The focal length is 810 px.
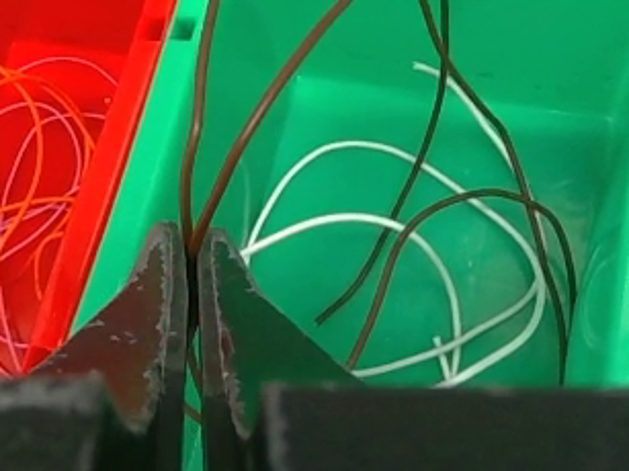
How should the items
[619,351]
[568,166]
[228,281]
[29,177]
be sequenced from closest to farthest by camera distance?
[228,281], [619,351], [568,166], [29,177]

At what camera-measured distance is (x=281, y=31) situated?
236 millimetres

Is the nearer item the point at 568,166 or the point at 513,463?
the point at 513,463

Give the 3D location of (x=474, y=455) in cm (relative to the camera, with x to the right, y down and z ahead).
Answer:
(0.6, 0.9, 3.5)

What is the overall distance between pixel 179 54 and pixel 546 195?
0.120 m

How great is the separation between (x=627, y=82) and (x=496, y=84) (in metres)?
0.041

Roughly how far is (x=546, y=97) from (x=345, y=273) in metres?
0.080

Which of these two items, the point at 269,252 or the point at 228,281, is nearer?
the point at 228,281

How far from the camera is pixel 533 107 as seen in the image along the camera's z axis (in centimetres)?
25.4

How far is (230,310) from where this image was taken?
4.12 inches

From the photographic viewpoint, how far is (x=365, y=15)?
224 mm

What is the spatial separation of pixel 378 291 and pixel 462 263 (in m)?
0.026

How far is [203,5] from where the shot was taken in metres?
0.200

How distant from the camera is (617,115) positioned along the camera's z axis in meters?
0.230

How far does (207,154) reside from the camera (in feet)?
0.711

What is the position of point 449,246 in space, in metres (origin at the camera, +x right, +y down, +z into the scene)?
(0.040, 0.003, 0.251)

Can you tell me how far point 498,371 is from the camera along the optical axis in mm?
238

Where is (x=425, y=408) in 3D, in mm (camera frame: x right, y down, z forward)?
(5, 7, 36)

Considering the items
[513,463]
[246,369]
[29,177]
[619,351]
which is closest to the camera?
[513,463]

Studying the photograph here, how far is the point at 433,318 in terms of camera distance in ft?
0.808

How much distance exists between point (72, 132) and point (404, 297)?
0.425 feet

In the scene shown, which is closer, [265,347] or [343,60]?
[265,347]
